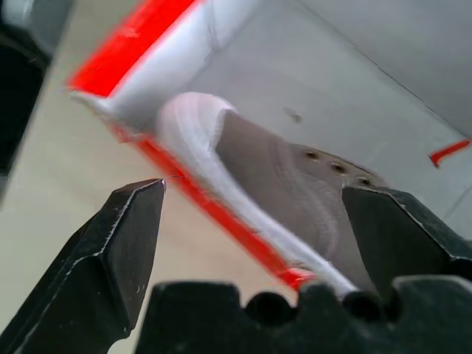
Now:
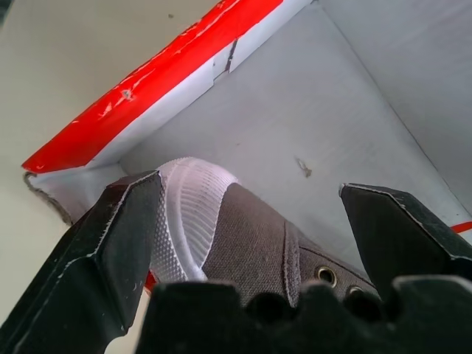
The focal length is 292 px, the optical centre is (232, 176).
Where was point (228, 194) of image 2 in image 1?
[225, 120]
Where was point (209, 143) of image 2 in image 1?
hidden
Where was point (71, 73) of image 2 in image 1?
hidden
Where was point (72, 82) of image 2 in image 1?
hidden
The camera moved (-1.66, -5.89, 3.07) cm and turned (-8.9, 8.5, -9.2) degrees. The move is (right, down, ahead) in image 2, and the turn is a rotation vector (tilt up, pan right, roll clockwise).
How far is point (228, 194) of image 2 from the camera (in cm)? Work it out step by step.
Match in image 1: (225, 120)
Lens distortion: small
Corrected for the turn = (225, 120) rotated by (8.9, -8.5, 9.2) degrees = (193, 66)
Shift in y = 66 − 194 = -128 px
Pixels from centre = 66 − 176 = -110 px
Depth = (focal length × move down − pixels from centre × move ahead) / shift = (292 × (-5.89) − (-110) × 3.07) / (-128) = (-1719.88 − (-337.7)) / (-128) = -1382.18 / (-128) = 10.8 cm
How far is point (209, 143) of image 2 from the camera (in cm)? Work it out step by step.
Match in image 1: hidden, so can't triangulate
Depth by eye ≈ 15.6 cm
